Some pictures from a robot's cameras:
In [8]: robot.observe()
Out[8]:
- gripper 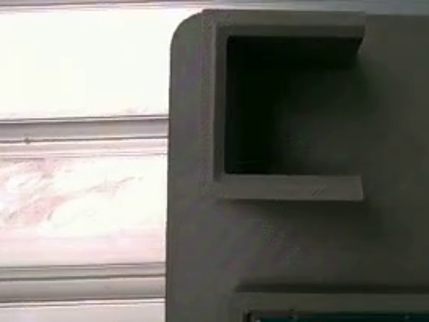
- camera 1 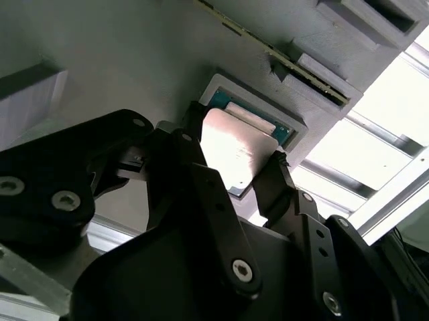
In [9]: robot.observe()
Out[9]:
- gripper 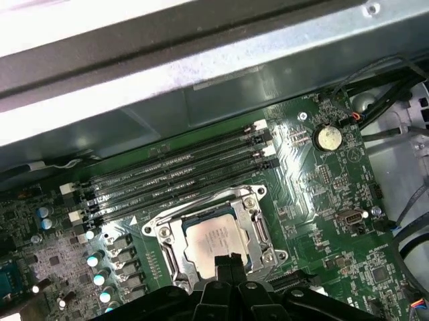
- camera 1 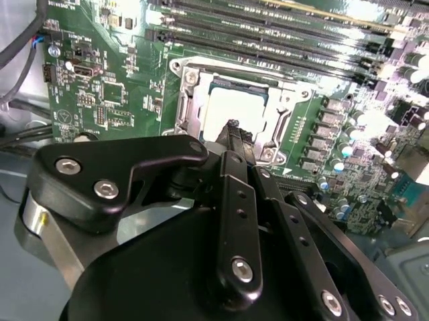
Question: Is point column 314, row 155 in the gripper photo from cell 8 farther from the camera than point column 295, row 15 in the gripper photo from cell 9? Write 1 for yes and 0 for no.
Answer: 1

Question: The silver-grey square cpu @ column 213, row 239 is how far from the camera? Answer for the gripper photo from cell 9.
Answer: Approx. 203 mm

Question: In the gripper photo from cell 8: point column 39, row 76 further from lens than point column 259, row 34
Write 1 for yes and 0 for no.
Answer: 1

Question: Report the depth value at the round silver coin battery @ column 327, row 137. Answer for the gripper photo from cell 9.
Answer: Approx. 212 mm

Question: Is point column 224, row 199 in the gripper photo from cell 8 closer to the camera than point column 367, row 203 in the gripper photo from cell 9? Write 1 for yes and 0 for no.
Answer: 1

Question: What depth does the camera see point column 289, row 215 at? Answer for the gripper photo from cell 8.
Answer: Approx. 158 mm

